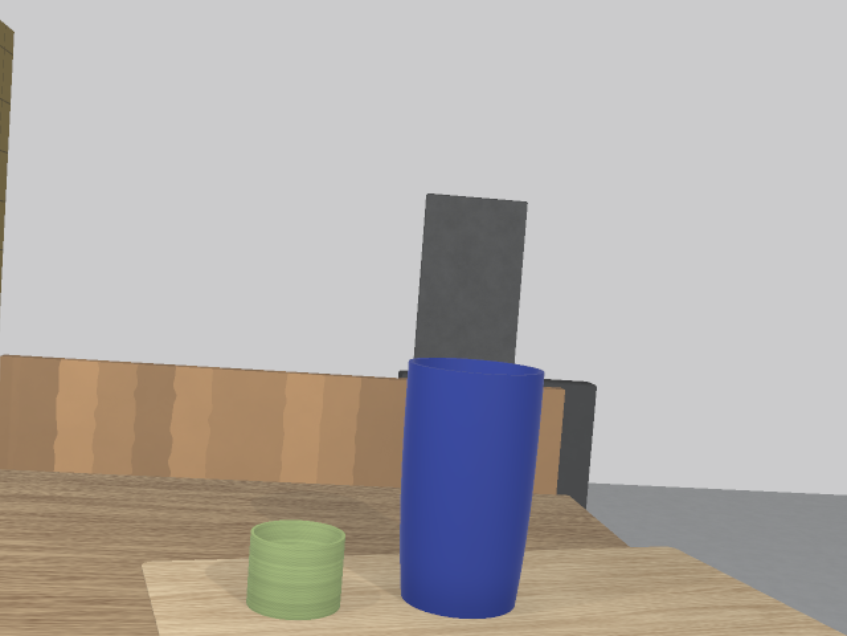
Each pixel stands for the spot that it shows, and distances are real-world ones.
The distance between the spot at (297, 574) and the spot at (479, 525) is 15.3 cm.
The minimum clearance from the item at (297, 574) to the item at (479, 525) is 5.2 cm.
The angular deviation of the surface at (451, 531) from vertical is 3 degrees.
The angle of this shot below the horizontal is 3 degrees.
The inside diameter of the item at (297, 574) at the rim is 7.4 cm.
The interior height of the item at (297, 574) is 5.7 cm.
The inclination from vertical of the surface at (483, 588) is 6 degrees.
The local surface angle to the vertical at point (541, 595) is 90 degrees.
